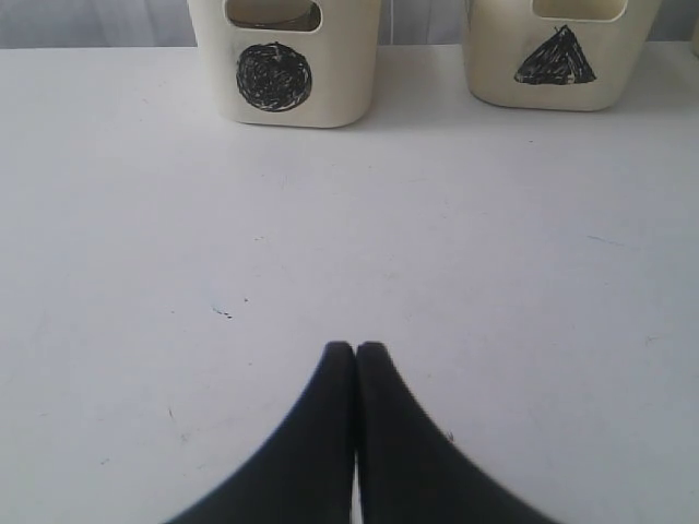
| point-to-point distance the surface at x=595, y=496–the surface at x=447, y=306 | 126 millimeters |
| the surface at x=147, y=163 vs the surface at x=595, y=457 closest | the surface at x=595, y=457 |
| the surface at x=264, y=263 z distance from camera | 363 millimeters |
| depth reading for the surface at x=227, y=38 | 448 millimeters |
| the surface at x=66, y=416 camera depth | 275 millimeters |
| spatial distance the surface at x=227, y=38 to the surface at x=264, y=263 | 206 millimeters |
| lens-to-surface at x=595, y=496 distance | 246 millimeters |
| the surface at x=447, y=306 distance from lens | 334 millimeters |
